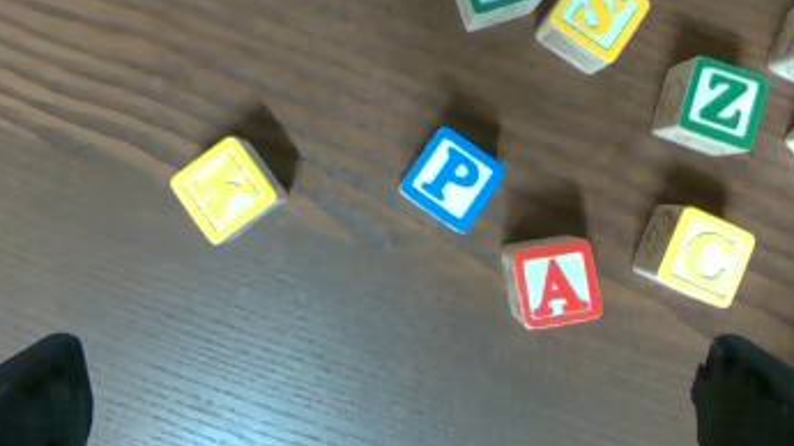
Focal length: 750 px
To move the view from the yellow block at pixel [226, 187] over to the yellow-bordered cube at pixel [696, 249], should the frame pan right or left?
right

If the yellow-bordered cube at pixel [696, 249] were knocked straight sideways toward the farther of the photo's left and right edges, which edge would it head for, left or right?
left

